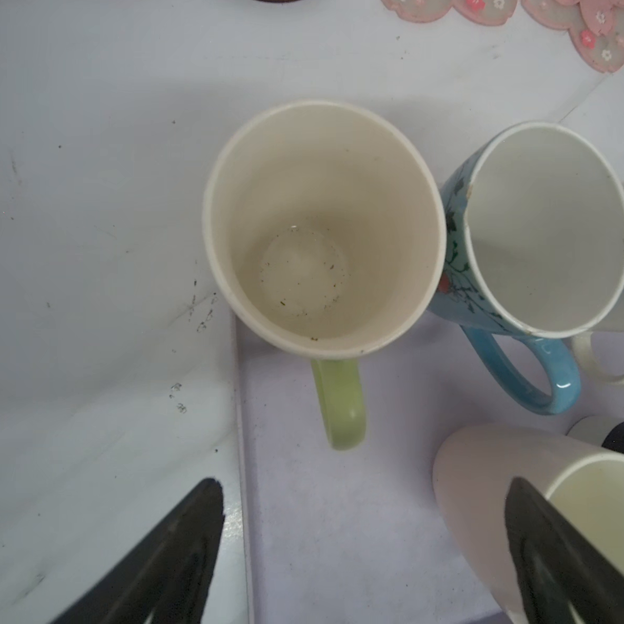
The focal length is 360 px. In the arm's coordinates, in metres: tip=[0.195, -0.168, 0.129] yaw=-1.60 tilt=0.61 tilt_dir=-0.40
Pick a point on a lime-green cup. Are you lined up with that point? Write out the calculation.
Lime-green cup: at (329, 148)
Going straight down, the gripper lands at: (333, 454)
Offset right in the image: about -0.003 m
Offset up in the image: about 0.111 m
Image right, in the arm's axes = (cos(yaw), sin(yaw)) = (cos(-1.60), sin(-1.60)) = (-0.029, -1.000)
Image up, in the arm's axes = (-sin(yaw), cos(yaw)) = (1.000, -0.029)
Move = offset right * image right + offset up * image up = -0.003 * (-0.029, -1.000) + 0.111 * (1.000, -0.029) = (0.111, 0.000) m
Goal = tip + move = (0.195, -0.168) + (0.111, 0.000) = (0.306, -0.168) m
Length of the move = sqrt(0.111^2 + 0.000^2) = 0.111 m
Lined up (within 0.02 m)? 0.111 >= 0.02, so no
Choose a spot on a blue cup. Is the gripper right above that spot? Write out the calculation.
Blue cup: at (540, 225)
Going straight down, the gripper lands at: (333, 454)
Offset right in the image: about 0.107 m
Offset up in the image: about 0.094 m
Image right, in the arm's axes = (cos(yaw), sin(yaw)) = (cos(-1.60), sin(-1.60)) = (-0.029, -1.000)
Image up, in the arm's axes = (-sin(yaw), cos(yaw)) = (1.000, -0.029)
Move = offset right * image right + offset up * image up = 0.107 * (-0.029, -1.000) + 0.094 * (1.000, -0.029) = (0.091, -0.110) m
Goal = tip + move = (0.195, -0.168) + (0.091, -0.110) = (0.286, -0.278) m
Length of the move = sqrt(0.091^2 + (-0.110)^2) = 0.143 m
Lined up (within 0.02 m)? 0.143 >= 0.02, so no
